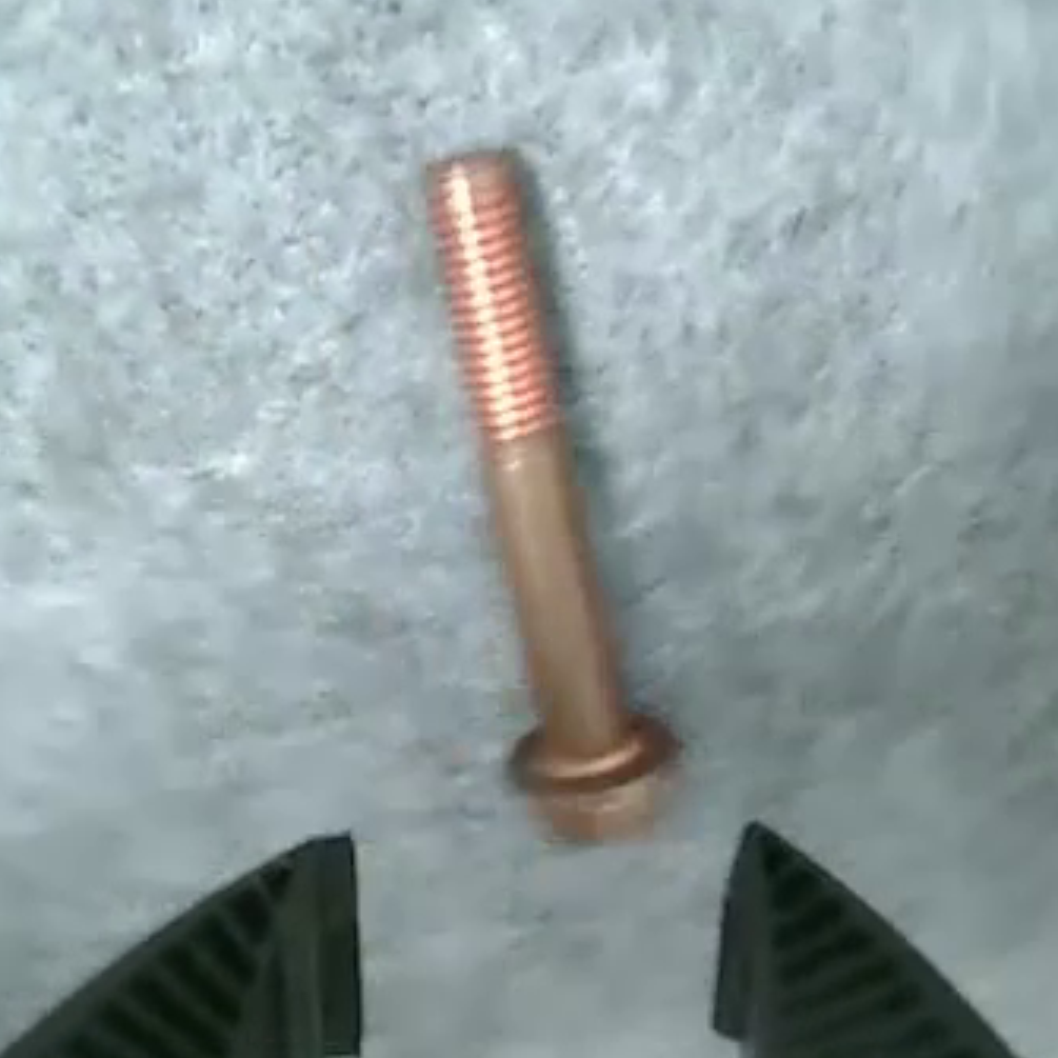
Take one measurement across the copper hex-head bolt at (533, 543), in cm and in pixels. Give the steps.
Actual size: about 7.4 cm
Edges: (430, 166), (614, 836)
Apparent size = sqrt((614 - 430)^2 + (836 - 166)^2) = 695 px
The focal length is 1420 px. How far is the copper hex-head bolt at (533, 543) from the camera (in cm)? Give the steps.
Depth = focal length * actual size / apparent size = 1420 * 7.4 / 695 = 15.1 cm
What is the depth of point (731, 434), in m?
0.154
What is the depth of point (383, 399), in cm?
15.2
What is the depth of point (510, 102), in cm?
14.0
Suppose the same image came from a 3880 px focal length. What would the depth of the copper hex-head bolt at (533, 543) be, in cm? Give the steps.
Depth = focal length * actual size / apparent size = 3880 * 7.4 / 695 = 41.3 cm
